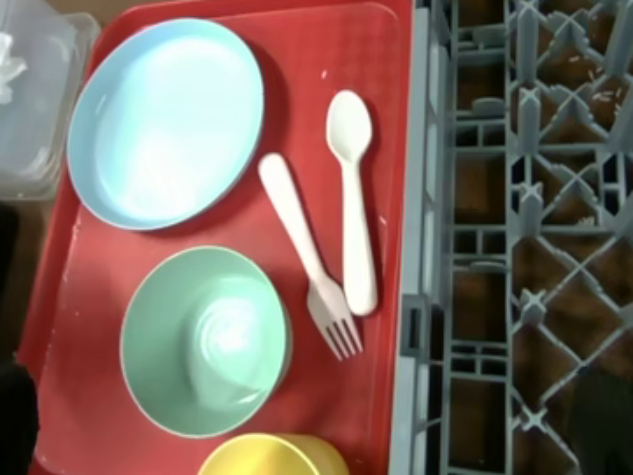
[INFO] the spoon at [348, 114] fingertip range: 33.3 cm
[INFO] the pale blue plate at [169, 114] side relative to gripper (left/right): left
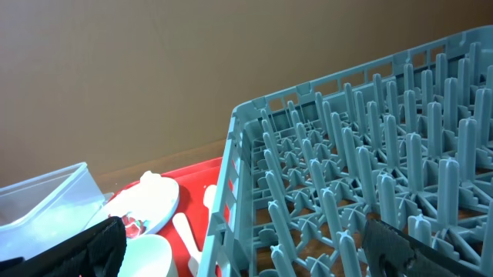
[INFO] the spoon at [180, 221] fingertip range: 33.5 cm
